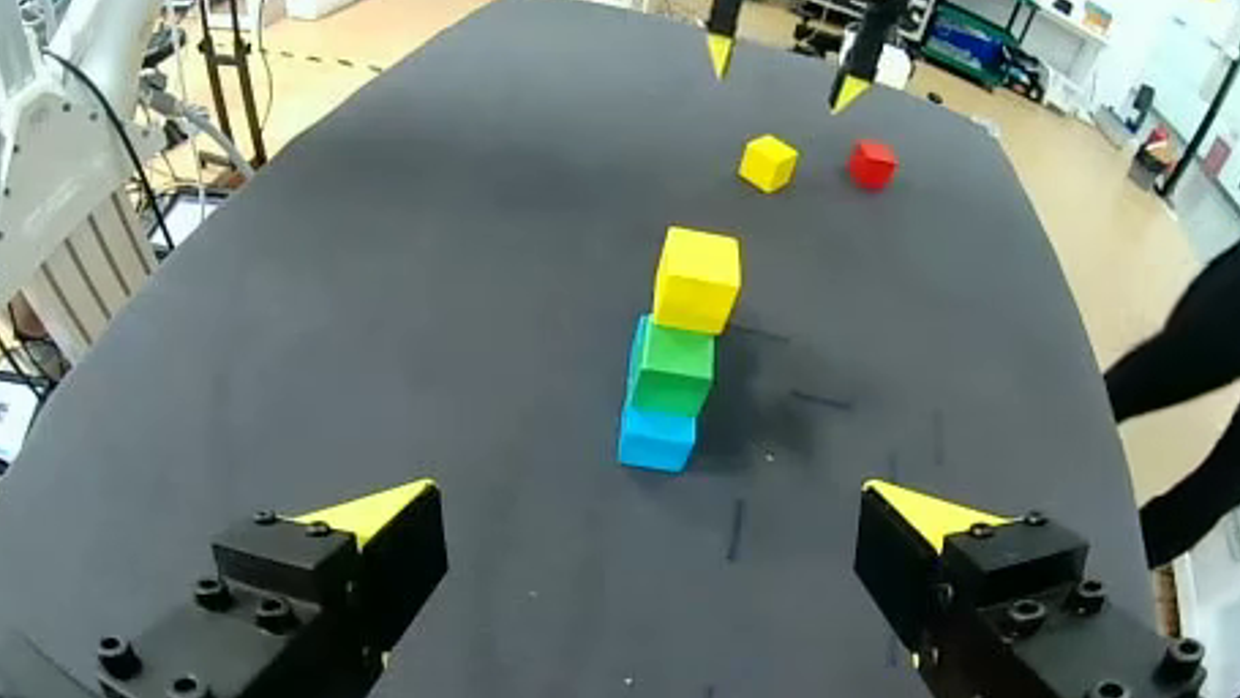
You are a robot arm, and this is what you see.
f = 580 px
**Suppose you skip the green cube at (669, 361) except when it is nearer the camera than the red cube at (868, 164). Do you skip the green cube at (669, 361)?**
No.

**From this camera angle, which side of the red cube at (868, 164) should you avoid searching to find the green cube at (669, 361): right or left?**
Right.

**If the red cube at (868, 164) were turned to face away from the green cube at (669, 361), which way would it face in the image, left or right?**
Right.

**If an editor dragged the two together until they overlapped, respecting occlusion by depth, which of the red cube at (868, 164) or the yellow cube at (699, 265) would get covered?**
The red cube.

